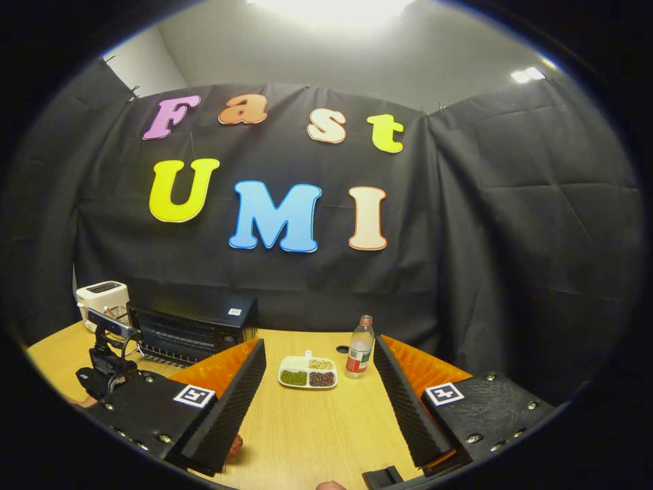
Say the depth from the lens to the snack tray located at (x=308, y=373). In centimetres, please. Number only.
47.5
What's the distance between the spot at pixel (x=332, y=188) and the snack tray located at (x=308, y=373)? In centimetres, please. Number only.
69.2
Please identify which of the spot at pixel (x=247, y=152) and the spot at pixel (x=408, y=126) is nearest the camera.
spot at pixel (x=247, y=152)
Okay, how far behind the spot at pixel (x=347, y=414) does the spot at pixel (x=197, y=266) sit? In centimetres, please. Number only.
36.6
